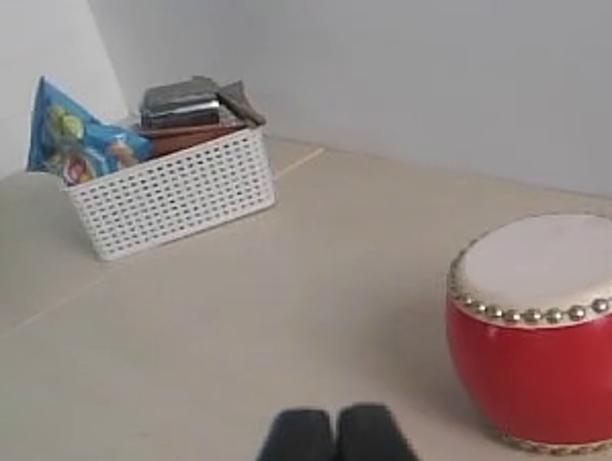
### camera distance: pixel (373,181) less than pixel (504,214)?
No.

### What's the camera depth reading for pixel (465,310)? Answer in cm. Round it.
Around 61 centimeters.

### Depth order question: does pixel (488,146) come after pixel (25,431) going away from the camera?
Yes.

### What is the Euclidean distance between pixel (25,431) and pixel (504,214)? Answer in cm. Round it.
Around 46 centimeters.

### Which is nearest the camera out of pixel (140,82) and pixel (17,291)?
Pixel (17,291).

### how far apart pixel (17,291) and pixel (373,181)
Answer in cm. Round it.
Around 39 centimeters.

### How far is pixel (488,146) located from pixel (140,82)? Answer in cm. Round it.
Around 69 centimeters.

